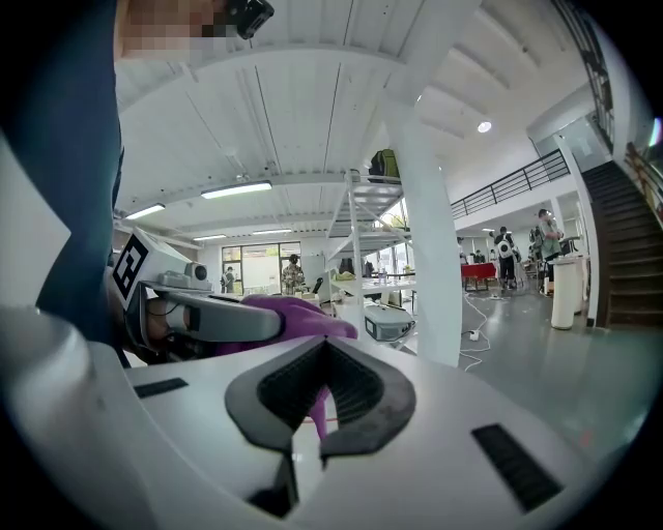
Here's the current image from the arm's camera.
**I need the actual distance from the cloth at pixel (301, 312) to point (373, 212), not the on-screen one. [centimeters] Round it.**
My estimate is 190 cm.

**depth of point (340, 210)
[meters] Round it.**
Somewhere near 1.68 m.

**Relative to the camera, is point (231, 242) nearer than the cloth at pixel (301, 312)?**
no

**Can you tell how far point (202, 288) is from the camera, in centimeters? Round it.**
It's roughly 16 cm from the lens.

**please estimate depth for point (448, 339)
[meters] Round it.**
0.87 m.

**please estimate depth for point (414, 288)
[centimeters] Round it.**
115 cm or so.

